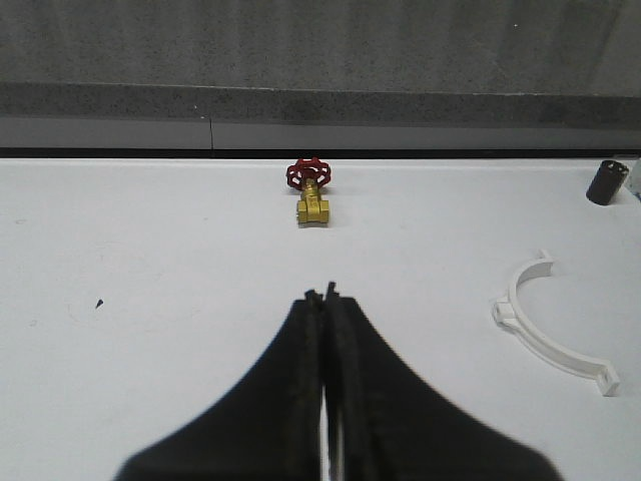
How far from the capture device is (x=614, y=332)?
0.444 meters

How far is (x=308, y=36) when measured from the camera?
0.654 m

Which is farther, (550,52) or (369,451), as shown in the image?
(550,52)

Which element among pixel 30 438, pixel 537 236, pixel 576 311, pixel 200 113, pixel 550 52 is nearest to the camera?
pixel 30 438

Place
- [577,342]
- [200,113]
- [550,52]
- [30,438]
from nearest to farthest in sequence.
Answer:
[30,438]
[577,342]
[200,113]
[550,52]

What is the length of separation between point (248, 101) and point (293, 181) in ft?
0.353

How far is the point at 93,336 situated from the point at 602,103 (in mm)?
629

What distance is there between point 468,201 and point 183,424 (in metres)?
0.394

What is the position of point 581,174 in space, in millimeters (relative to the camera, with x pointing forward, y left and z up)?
(643, -338, 56)

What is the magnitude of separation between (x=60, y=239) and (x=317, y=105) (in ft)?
1.025

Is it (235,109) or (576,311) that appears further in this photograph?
(235,109)

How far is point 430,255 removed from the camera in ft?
1.667

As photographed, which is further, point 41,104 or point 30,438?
point 41,104

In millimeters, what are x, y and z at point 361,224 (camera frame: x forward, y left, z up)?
(539, -44, -7)

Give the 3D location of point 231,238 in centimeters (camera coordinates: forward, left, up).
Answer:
(50.6, 9.2, -2.1)

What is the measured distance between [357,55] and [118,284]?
0.420 metres

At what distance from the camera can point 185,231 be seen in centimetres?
50.9

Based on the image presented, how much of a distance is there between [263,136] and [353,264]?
21.5 centimetres

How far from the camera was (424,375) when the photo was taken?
0.398m

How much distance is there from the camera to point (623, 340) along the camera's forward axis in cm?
43.8

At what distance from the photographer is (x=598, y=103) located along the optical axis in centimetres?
62.2

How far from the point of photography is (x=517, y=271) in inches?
18.57

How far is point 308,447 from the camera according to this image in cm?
6.4
